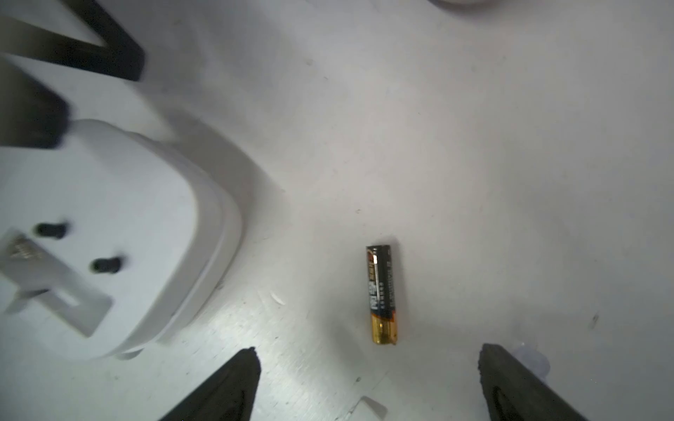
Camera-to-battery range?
Approximately 12.8 cm
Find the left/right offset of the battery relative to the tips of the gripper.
Right 1.6 cm
